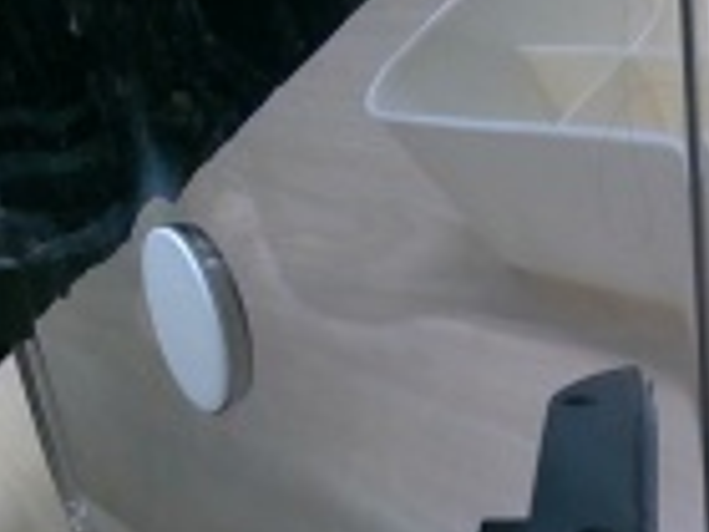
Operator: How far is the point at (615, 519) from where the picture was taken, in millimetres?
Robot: 78 millimetres
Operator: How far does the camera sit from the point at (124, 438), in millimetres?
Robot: 353 millimetres
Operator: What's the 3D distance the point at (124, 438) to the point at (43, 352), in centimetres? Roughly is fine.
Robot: 4 centimetres
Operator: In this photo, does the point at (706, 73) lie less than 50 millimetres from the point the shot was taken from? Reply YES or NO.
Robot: NO
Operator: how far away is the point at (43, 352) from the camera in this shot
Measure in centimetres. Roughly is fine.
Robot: 37 centimetres
